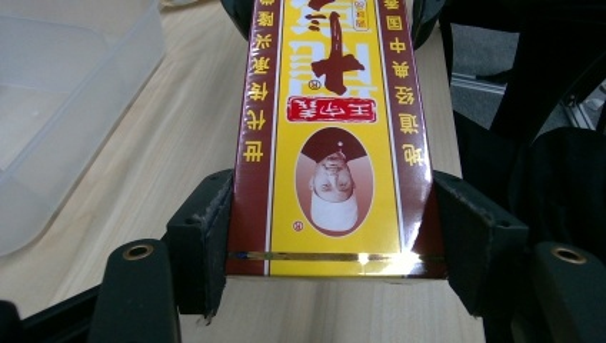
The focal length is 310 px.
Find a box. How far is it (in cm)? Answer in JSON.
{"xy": [335, 210], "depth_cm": 8.3}
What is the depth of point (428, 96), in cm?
27.9
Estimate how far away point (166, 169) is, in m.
0.215
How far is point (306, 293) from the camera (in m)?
0.172
